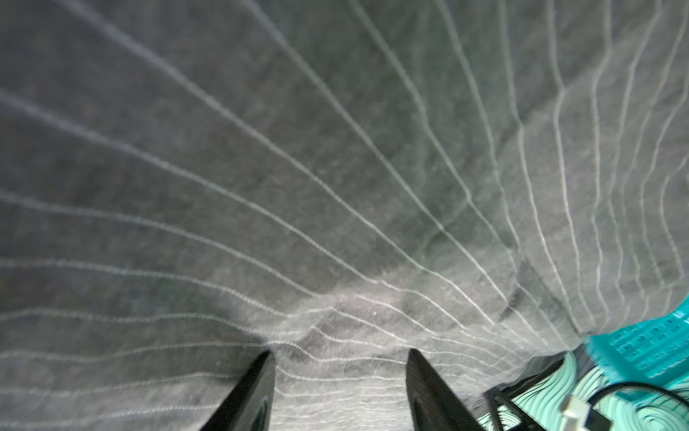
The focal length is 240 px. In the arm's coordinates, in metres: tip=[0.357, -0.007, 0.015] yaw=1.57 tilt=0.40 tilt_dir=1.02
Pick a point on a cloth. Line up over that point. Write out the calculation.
Cloth: pixel (336, 184)
Spot straight below the gripper: (331, 342)
Gap right in the picture: about 0.003 m
Gap up in the picture: about 0.068 m
Picture right, in the arm's axes = (cos(yaw), sin(yaw)) = (cos(1.57), sin(1.57)) = (0.001, 1.000)
Picture up, in the arm's axes = (-sin(yaw), cos(yaw)) = (-1.000, 0.001)
Move = gap right * picture right + gap up * picture up = 0.003 * (0.001, 1.000) + 0.068 * (-1.000, 0.001) = (-0.068, 0.003) m
Target = tip + move = (0.357, -0.007) + (-0.068, 0.003) = (0.289, -0.004) m
Length of the move = sqrt((-0.068)^2 + 0.003^2) = 0.068 m
Lined up before moving (within 0.02 m)? 0.068 >= 0.02, so no
